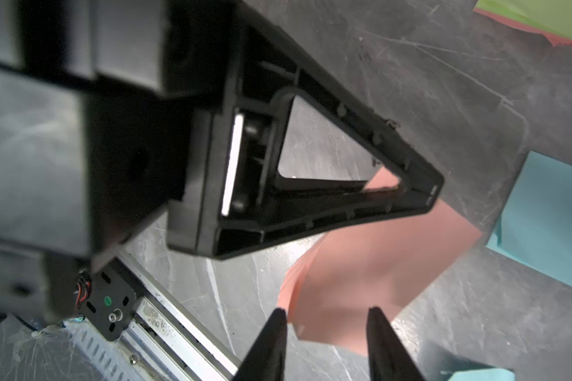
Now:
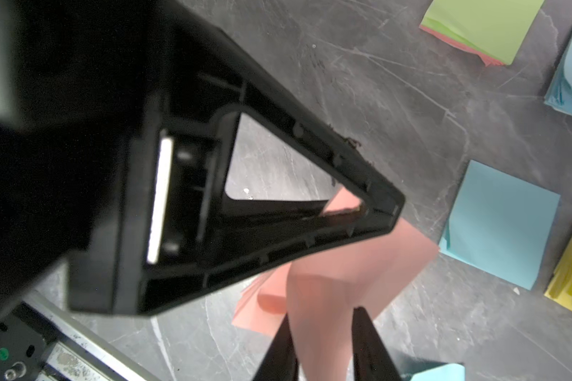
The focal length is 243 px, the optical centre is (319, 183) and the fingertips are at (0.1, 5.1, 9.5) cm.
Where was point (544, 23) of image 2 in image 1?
out of view
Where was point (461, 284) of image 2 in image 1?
[514, 285]
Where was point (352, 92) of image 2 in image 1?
[398, 82]
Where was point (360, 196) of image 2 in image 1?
[398, 175]
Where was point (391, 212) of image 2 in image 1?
[429, 191]
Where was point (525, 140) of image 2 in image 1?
out of view
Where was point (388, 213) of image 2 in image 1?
[426, 192]
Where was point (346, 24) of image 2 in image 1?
[394, 14]
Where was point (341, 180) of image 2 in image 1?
[380, 159]
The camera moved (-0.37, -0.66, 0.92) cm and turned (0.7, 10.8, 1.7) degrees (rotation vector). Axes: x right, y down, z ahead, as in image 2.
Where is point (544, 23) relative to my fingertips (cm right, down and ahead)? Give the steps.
Same point in image 1: out of view, so can't triangulate
Depth ≈ 19.6 cm
Right of the camera ≈ 18.2 cm
Down from the camera ≈ -12.2 cm
From the fingertips = (right, down, depth) − fingertips = (18.2, -12.2, 19.6) − (0.1, 5.1, 9.5) = (18.1, -17.3, 10.1) cm
Between the fingers? no
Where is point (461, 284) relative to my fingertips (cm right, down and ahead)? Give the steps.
Same point in image 1: (514, 285)
Lens distortion: small
Corrected for the turn = (514, 285) rotated by (-0.7, -10.8, -1.7) degrees = (451, 272)
Disparity in y = 272 − 284 = -12 px
Pixels from centre = 272 − 183 = 89 px
Depth = (focal length × move down − pixels from centre × move ahead) / disparity = (243 × (-0.66) − 89 × 0.92) / (-12) = (-160.38 − 81.88) / (-12) = -242.26 / (-12) = 20.2 cm
Right of the camera ≈ 11.7 cm
Down from the camera ≈ 7.8 cm
From the fingertips = (right, down, depth) − fingertips = (11.7, 7.8, 20.2) − (0.1, 5.1, 9.5) = (11.6, 2.7, 10.7) cm
Between the fingers? no
